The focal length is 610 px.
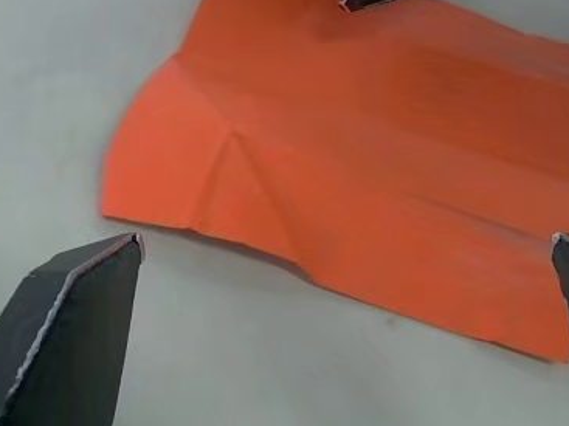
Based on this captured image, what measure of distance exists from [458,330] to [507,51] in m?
0.113

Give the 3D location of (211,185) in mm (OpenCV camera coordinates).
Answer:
(-20, -8, 170)

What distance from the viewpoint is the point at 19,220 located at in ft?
0.559

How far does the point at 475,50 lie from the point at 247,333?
131 millimetres

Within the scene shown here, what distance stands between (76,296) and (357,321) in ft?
0.331

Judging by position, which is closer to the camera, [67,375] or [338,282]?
[67,375]

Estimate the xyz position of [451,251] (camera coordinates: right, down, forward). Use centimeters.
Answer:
(4.6, 1.1, 16.8)

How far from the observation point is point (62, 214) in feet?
0.565

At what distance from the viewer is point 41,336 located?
0.065 m

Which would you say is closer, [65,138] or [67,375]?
[67,375]

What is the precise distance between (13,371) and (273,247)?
0.348 ft

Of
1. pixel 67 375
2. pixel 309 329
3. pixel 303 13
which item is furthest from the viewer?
pixel 303 13

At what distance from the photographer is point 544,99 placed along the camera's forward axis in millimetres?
209

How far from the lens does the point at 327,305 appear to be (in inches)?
6.41

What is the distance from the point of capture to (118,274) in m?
0.090

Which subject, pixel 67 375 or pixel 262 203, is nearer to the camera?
pixel 67 375

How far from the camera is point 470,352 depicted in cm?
15.9

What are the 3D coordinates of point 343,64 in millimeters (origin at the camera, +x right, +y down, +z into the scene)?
(20, -51, 207)

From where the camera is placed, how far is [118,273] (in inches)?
3.53

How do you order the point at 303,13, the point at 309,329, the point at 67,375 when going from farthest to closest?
the point at 303,13
the point at 309,329
the point at 67,375

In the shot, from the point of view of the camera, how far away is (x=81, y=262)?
7.9 centimetres

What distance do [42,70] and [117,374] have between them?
0.471 ft

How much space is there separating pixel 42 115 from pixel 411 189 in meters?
0.115
